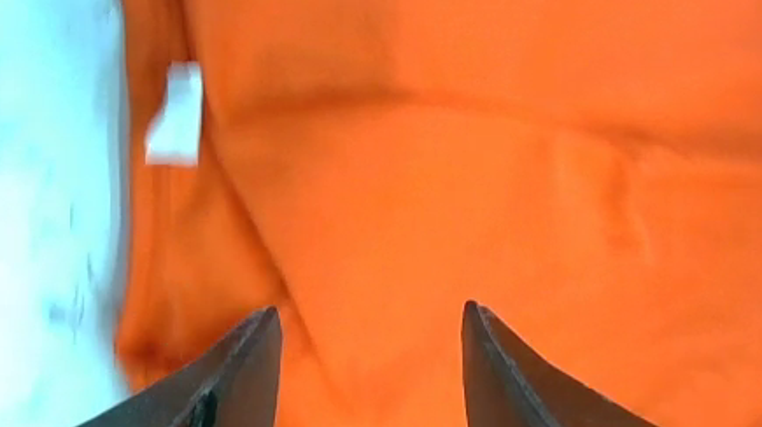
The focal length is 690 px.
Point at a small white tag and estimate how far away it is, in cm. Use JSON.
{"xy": [176, 128], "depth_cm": 20.4}
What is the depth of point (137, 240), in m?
0.214
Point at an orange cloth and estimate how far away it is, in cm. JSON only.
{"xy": [587, 93], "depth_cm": 27.2}
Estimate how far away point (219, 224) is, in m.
0.225
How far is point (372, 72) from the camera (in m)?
0.228
